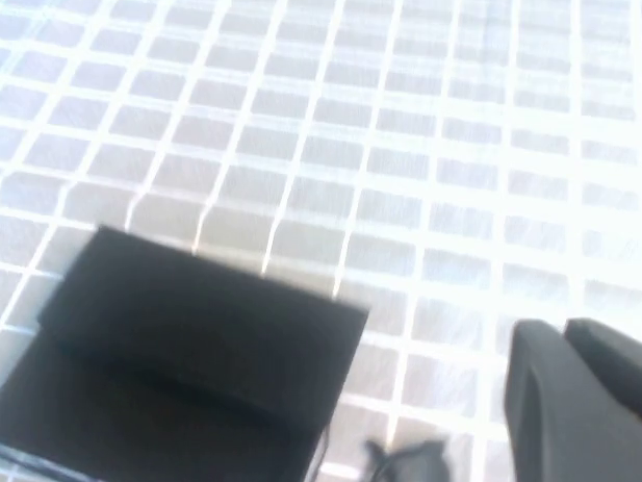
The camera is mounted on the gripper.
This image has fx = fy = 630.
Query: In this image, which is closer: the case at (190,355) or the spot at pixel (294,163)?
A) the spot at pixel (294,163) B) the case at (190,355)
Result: B
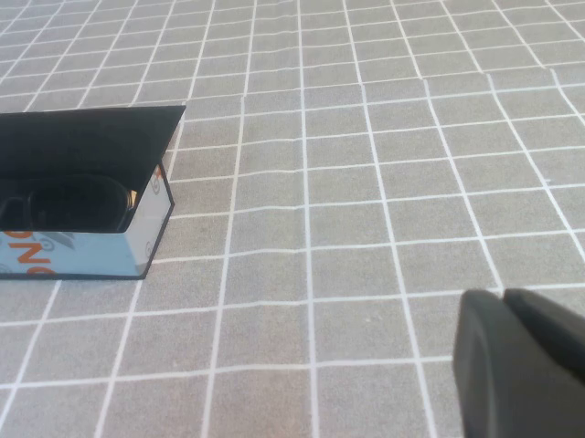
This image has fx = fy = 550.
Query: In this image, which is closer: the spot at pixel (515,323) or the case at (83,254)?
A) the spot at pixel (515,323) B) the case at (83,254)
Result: A
